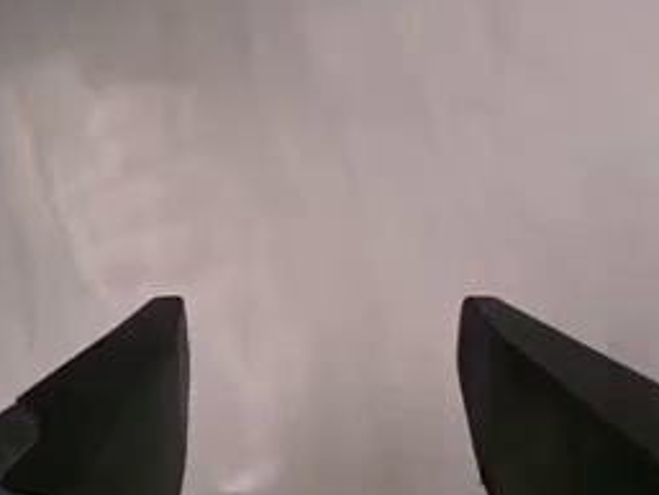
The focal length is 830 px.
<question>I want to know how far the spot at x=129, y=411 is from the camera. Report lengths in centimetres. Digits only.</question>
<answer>7.4</answer>
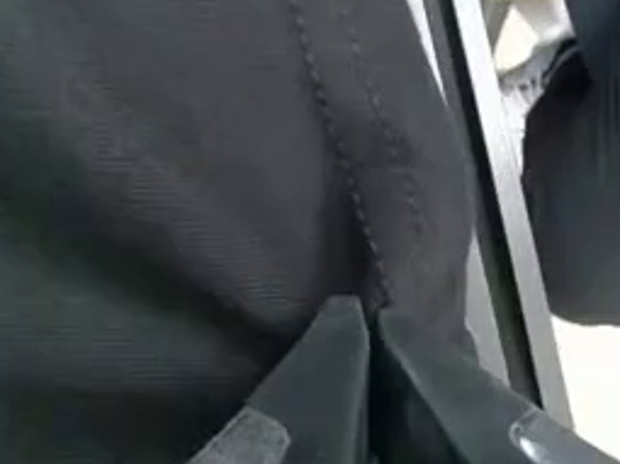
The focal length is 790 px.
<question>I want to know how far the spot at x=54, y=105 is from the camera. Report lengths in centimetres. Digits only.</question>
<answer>9.8</answer>
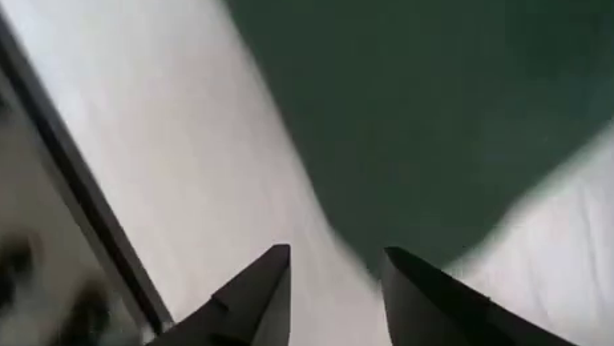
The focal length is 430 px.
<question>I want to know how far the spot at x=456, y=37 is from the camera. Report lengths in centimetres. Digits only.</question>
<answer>14.1</answer>
